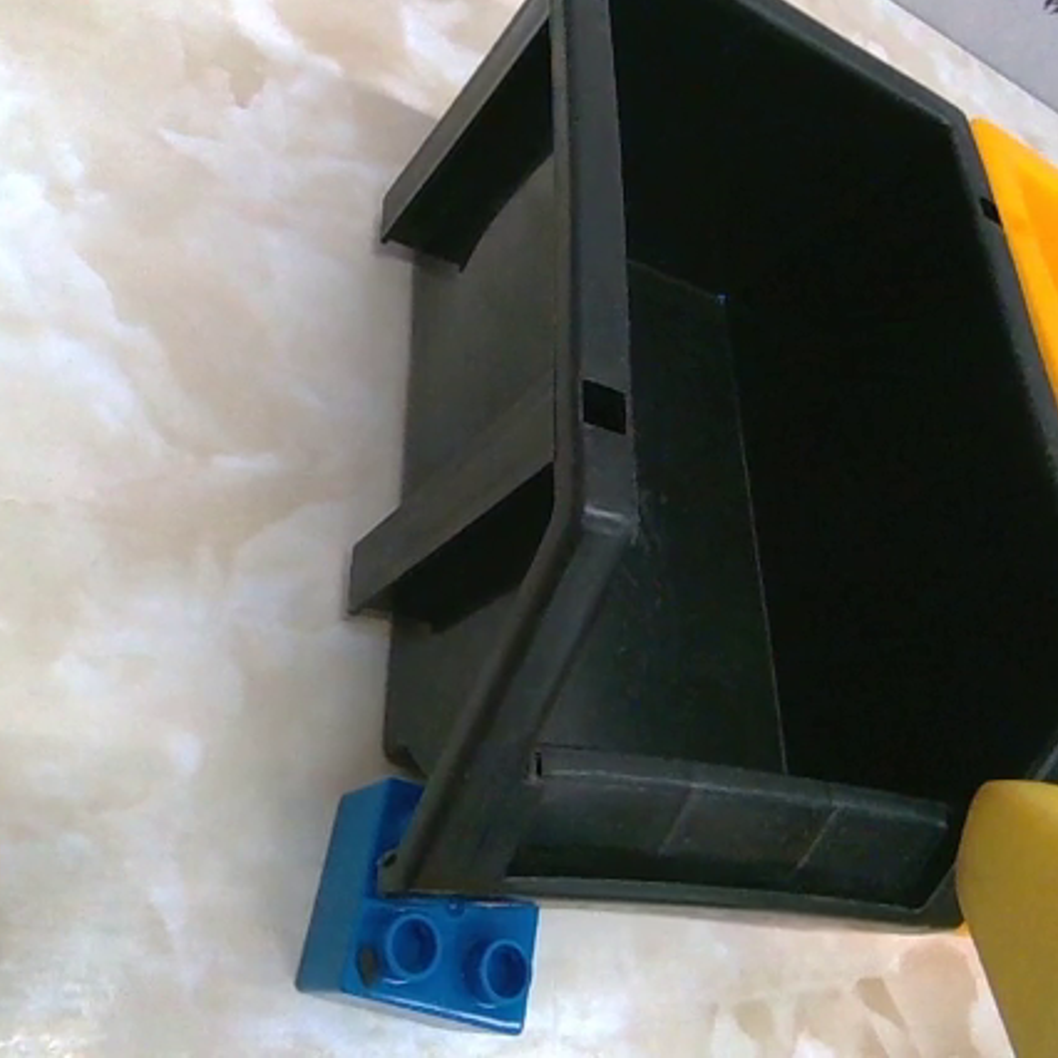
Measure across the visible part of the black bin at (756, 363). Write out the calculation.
Real size: about 18.0 cm
Edges: (750, 909), (784, 5)
Apparent size = sqrt((784 - 750)^2 + (909 - 5)^2) = 905 px
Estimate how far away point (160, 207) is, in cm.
20.3
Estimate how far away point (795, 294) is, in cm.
26.0
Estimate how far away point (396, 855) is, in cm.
14.2
